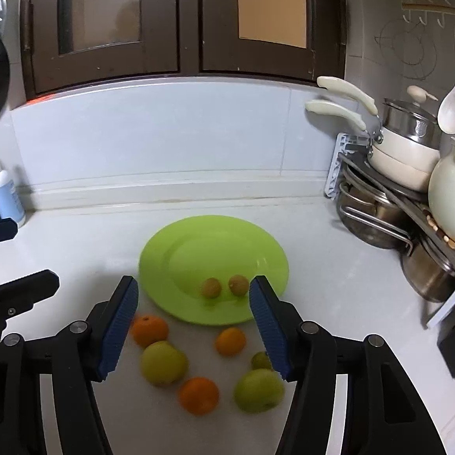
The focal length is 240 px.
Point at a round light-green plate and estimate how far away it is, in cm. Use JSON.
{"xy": [195, 249], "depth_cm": 39.2}
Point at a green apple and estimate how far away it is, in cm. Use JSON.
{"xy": [258, 392], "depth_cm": 17.1}
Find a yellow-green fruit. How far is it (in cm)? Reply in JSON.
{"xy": [162, 363], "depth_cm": 20.1}
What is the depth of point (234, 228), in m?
0.419
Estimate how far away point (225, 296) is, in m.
0.313
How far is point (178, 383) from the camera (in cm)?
21.7
